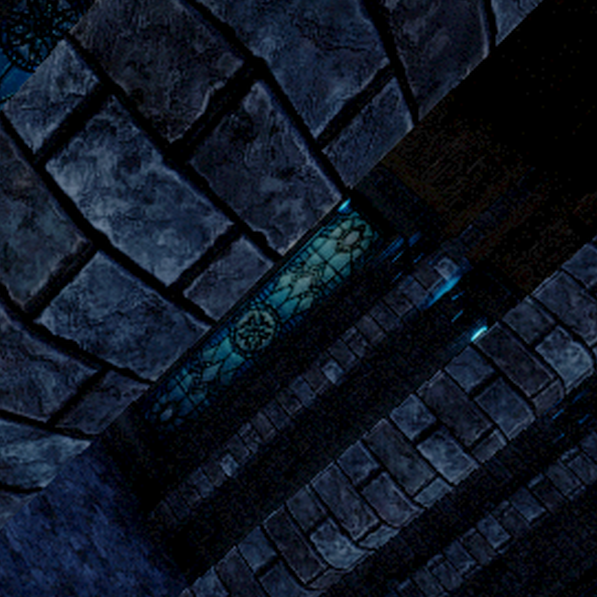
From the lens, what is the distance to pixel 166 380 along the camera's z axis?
11105 millimetres

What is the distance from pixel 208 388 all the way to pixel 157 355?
30.6 feet

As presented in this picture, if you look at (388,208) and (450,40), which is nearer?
(450,40)

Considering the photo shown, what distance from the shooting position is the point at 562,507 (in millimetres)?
8032

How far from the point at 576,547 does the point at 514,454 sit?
1245 millimetres

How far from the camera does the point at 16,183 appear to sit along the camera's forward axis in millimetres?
1384

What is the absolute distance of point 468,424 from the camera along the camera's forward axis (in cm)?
392

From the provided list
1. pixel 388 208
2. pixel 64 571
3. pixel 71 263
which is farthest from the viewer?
pixel 388 208

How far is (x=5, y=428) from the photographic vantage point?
4.63 ft

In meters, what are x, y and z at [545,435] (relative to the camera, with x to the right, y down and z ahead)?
(2.89, 1.69, 8.50)

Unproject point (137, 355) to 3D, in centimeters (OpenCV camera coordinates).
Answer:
(-36, 13, 153)

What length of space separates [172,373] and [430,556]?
4932mm

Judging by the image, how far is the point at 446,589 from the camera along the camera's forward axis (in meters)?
7.95

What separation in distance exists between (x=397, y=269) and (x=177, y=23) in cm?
880

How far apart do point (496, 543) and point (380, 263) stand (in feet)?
13.4

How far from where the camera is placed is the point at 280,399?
9.65 metres

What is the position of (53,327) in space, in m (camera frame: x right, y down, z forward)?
(-0.47, 0.06, 1.33)

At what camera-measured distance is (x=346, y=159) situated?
1.54 m

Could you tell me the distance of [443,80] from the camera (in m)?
1.57

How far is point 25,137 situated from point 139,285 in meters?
0.36

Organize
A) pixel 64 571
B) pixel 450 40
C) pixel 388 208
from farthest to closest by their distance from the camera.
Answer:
1. pixel 388 208
2. pixel 64 571
3. pixel 450 40

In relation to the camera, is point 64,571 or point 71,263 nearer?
point 71,263
